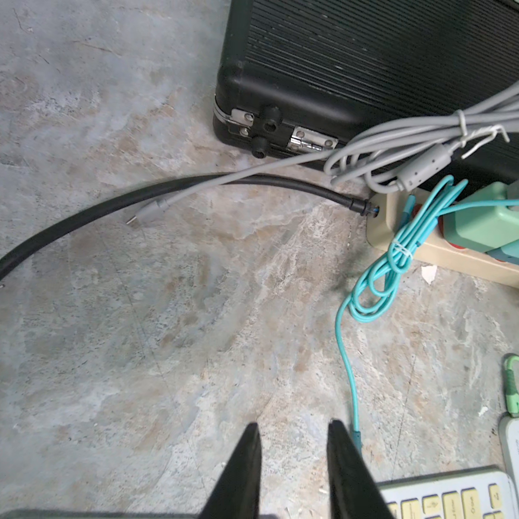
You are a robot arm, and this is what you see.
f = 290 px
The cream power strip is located 22 centimeters from the end effector's fingertips.
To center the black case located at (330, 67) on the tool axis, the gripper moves 2 centimeters right and 11 centimeters up.
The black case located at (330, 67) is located 20 centimeters from the end effector's fingertips.
